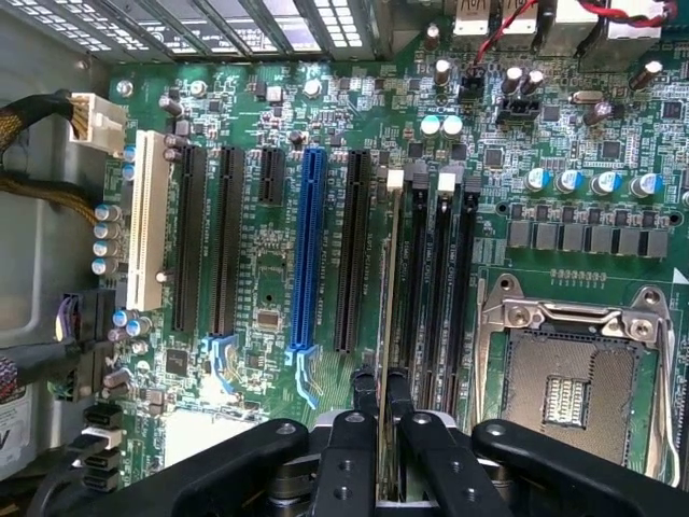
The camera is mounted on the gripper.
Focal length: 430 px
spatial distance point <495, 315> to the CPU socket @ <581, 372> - 4 centimetres
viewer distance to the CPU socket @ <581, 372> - 17 centimetres
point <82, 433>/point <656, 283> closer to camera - point <656, 283>
